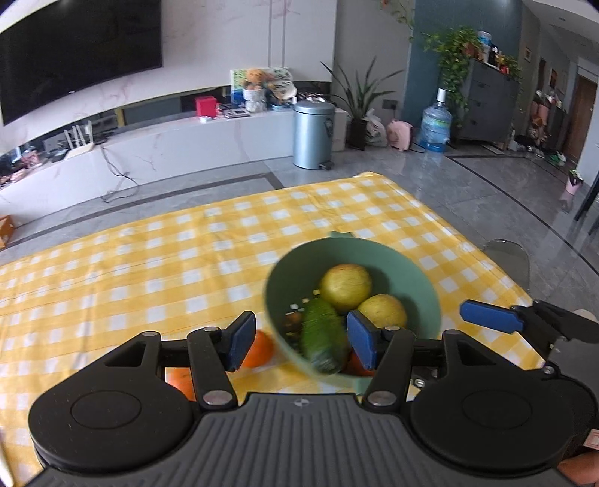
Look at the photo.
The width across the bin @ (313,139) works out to 23.0 cm.
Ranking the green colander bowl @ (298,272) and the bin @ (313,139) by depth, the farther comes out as the bin.
